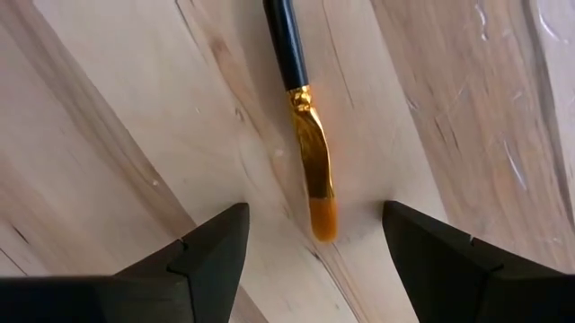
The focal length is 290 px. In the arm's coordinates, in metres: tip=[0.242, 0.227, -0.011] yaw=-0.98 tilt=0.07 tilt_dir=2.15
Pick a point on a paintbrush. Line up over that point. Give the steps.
Paintbrush: at (301, 117)
Going straight down, the gripper lands at: (321, 210)
Offset right in the picture ≈ -0.007 m
Offset up in the picture ≈ 0.037 m
Picture right, in the arm's axes = (cos(yaw), sin(yaw)) = (cos(-0.98), sin(-0.98)) = (0.557, -0.830)
Picture up, in the arm's axes = (-sin(yaw), cos(yaw)) = (0.830, 0.557)
Move = offset right · picture right + offset up · picture up = -0.007 · (0.557, -0.830) + 0.037 · (0.830, 0.557) = (0.027, 0.026) m
Target = tip + move = (0.242, 0.227) + (0.027, 0.026) = (0.269, 0.253) m
Distance to move = √(0.027² + 0.026²) = 0.037 m
Lined up before moving (within 0.02 m)? 0.037 ≥ 0.02, so no
